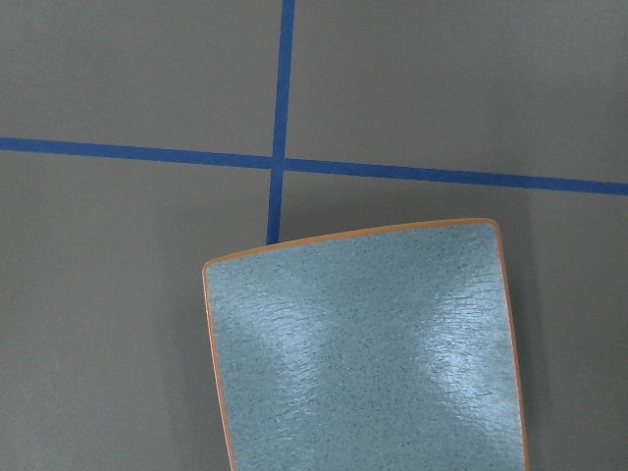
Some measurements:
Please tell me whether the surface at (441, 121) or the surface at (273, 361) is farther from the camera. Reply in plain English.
That's the surface at (441, 121).
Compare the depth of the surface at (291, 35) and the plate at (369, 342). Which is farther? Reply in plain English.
My answer is the surface at (291, 35).
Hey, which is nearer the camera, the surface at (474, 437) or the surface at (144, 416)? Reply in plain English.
The surface at (474, 437) sits closer.
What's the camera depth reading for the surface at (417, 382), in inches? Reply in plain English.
Maybe 12.5 inches.
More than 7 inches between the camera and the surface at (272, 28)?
yes
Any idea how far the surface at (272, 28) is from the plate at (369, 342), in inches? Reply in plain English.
Somewhere around 10.1 inches.
